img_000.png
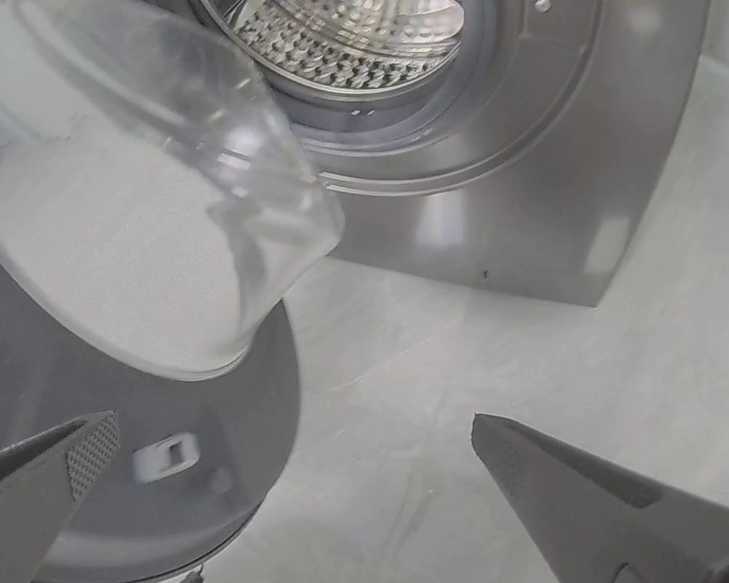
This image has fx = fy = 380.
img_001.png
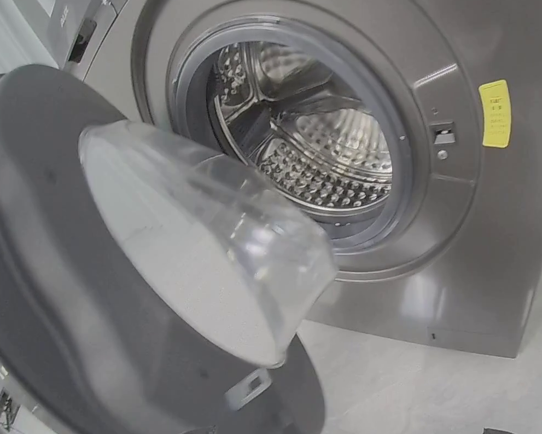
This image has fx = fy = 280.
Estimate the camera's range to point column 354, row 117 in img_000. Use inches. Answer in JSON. {"result_in": 14.9}
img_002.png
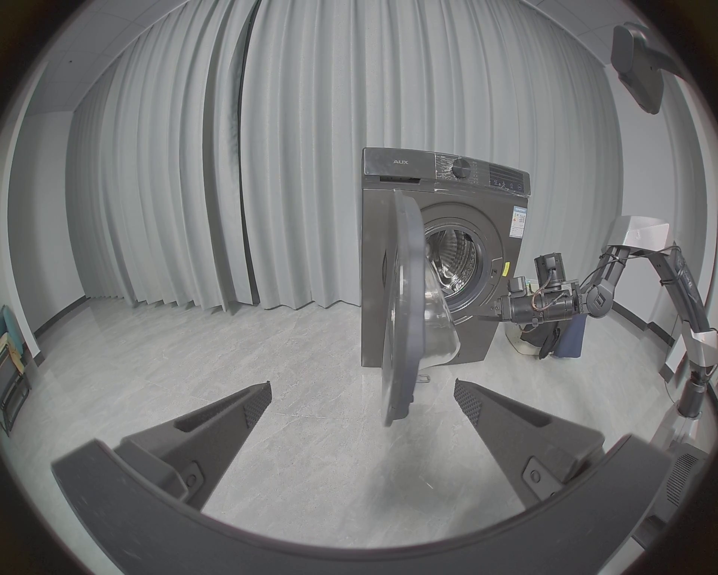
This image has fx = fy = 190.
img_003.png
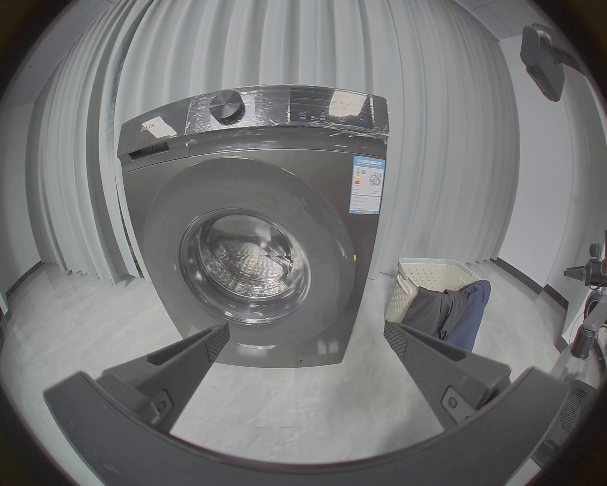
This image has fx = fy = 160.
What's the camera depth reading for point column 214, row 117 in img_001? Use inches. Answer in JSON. {"result_in": 16.6}
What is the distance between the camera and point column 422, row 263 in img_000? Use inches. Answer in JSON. {"result_in": 22.1}
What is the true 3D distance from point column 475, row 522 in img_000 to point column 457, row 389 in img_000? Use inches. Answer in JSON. {"result_in": 7.1}
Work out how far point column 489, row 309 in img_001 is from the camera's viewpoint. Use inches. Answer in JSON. {"result_in": 12.0}
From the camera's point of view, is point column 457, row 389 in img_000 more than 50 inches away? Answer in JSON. {"result": false}
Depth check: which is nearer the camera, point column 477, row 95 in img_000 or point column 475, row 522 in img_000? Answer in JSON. {"result": "point column 477, row 95 in img_000"}
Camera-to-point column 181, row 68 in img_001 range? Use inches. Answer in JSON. {"result_in": 12.8}
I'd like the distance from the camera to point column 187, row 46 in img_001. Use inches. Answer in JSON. {"result_in": 11.9}
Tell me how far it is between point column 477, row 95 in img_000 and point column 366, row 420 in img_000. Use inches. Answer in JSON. {"result_in": 18.1}
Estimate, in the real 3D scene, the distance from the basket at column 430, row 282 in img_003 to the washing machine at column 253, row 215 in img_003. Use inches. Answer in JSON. {"result_in": 34.1}
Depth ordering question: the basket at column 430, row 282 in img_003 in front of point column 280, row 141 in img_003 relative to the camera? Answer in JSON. {"result": false}
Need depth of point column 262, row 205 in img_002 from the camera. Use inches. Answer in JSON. {"result_in": 41.0}
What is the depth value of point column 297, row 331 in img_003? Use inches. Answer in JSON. {"result_in": 15.2}
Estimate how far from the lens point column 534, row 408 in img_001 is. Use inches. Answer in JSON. {"result_in": 10.9}
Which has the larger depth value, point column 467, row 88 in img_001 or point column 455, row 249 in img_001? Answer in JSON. {"result": "point column 455, row 249 in img_001"}
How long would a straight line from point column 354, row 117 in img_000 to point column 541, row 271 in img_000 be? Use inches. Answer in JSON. {"result_in": 11.4}
